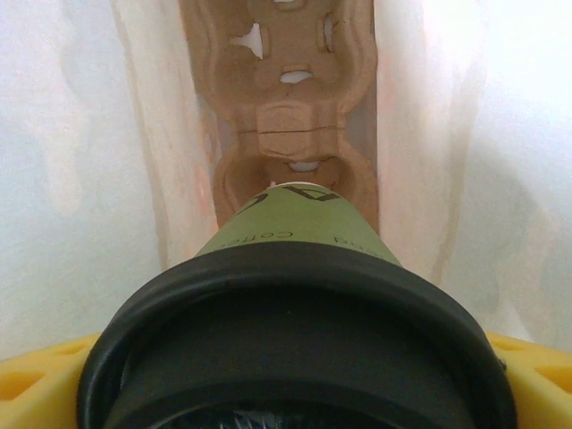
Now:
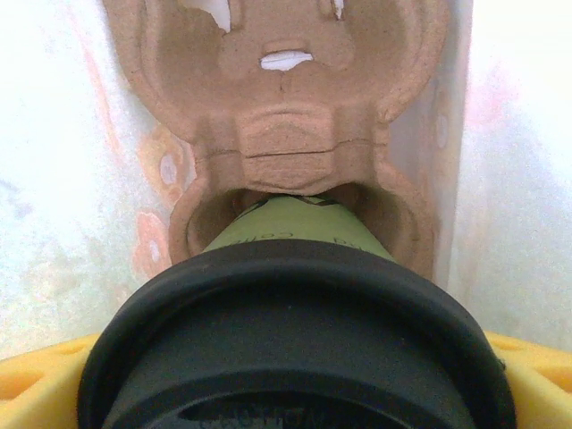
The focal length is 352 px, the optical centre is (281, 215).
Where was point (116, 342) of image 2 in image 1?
on the gripper
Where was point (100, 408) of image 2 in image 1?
on the gripper
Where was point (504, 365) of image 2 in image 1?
on the gripper
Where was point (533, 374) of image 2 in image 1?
on the gripper
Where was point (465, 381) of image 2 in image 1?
on the gripper
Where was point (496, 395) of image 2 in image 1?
on the gripper
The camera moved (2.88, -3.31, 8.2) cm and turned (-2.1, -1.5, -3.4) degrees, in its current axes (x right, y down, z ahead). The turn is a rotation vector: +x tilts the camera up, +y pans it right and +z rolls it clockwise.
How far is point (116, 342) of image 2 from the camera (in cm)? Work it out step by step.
Same point in image 1: it moves with the camera, so can't triangulate
Depth by eye ≈ 6.9 cm
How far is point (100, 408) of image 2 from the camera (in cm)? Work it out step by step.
Same point in image 1: it moves with the camera, so can't triangulate
Depth by eye ≈ 7.7 cm
